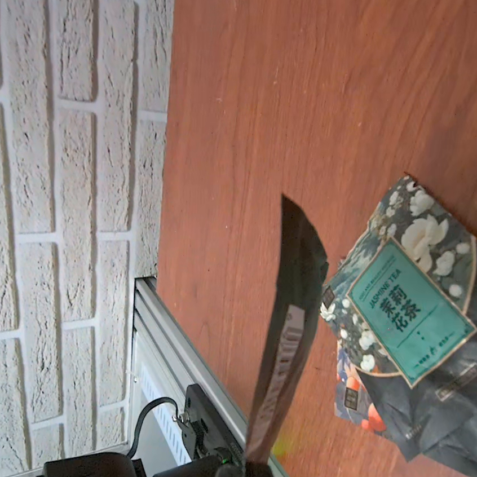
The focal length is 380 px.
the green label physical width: 3.5 cm
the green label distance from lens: 16.0 cm
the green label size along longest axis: 5.0 cm
